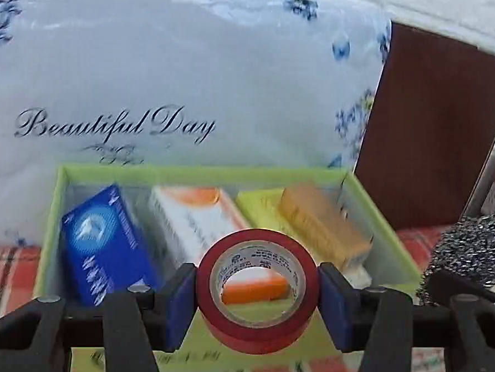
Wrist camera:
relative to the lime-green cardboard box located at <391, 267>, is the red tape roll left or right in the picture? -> left
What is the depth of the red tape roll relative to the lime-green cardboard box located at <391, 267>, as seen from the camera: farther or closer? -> closer
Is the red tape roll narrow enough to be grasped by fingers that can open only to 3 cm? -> No.
